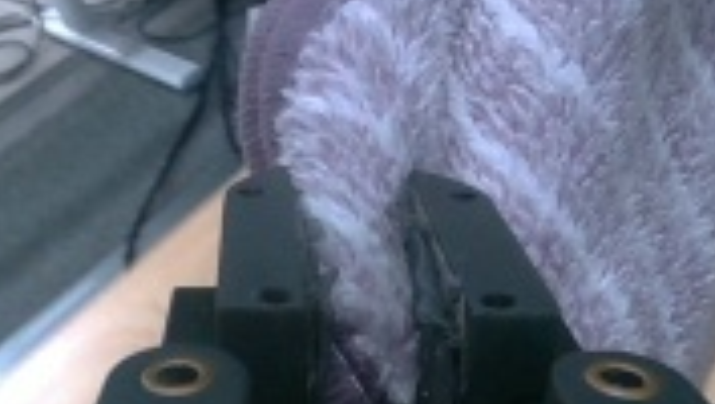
(1) which is nearer, point <563, 46> or point <14, 187>
Solution: point <563, 46>
(2) What's the distance to point <696, 220> from the camera position?
Solution: about 15.5 centimetres
(3) What distance is there between point <696, 220> and point <14, 187>?
Solution: about 161.6 centimetres
